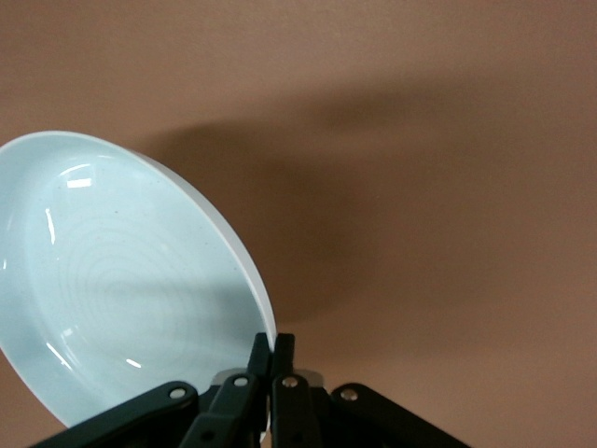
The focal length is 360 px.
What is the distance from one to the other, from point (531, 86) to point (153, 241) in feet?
0.871

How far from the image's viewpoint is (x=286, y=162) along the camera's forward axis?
0.283m

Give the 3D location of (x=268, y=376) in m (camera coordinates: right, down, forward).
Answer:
(-0.012, 0.055, 0.130)

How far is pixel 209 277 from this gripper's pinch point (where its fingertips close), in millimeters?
48

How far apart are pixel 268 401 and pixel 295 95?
0.206 meters

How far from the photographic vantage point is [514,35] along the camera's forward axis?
9.35 inches

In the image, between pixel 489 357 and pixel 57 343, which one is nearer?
pixel 57 343

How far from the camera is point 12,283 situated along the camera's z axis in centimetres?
19.2

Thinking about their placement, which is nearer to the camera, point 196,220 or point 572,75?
point 196,220

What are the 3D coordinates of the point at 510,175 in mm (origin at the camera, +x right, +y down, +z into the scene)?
(162, -38, 277)

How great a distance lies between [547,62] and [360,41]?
0.128 m

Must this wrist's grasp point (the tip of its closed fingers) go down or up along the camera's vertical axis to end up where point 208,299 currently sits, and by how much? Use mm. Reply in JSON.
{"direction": "up", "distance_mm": 24}

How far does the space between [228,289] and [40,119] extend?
0.764ft

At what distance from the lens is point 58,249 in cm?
18.5

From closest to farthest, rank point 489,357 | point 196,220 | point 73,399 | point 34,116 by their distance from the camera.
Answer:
1. point 196,220
2. point 73,399
3. point 34,116
4. point 489,357

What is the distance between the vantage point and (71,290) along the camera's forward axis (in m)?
0.194

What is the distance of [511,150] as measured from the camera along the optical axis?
0.269 metres

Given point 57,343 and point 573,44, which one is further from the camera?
point 573,44

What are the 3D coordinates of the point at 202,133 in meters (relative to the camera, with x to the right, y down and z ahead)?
(-0.075, -0.071, 0.277)

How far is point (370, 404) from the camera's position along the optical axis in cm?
10.5

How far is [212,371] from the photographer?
0.608ft

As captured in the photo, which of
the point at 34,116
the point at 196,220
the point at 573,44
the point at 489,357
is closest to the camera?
the point at 196,220

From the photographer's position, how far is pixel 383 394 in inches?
15.17

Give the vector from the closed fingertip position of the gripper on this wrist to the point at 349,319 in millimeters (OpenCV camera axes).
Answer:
(57, 30, 180)

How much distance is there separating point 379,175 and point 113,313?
0.205 metres

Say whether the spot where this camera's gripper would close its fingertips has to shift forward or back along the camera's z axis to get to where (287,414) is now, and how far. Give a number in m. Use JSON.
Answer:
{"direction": "back", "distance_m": 0.066}

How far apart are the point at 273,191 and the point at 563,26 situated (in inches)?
8.95
